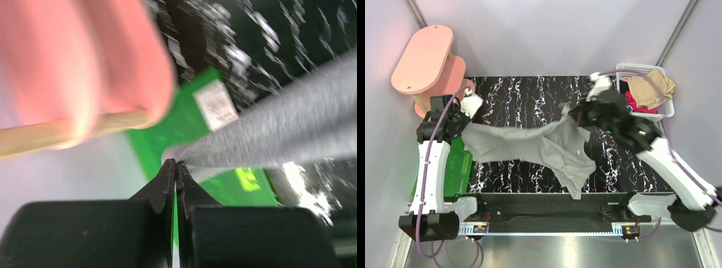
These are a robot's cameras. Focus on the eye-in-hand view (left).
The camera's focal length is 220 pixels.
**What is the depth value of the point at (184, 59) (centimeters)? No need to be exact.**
38 cm.

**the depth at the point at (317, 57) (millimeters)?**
290 mm.

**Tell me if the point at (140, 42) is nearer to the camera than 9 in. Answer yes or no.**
No.

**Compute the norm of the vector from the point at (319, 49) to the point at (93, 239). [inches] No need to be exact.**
14 in.

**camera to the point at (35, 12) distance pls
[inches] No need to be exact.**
10 in.

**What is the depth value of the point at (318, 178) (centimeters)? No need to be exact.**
32 cm.

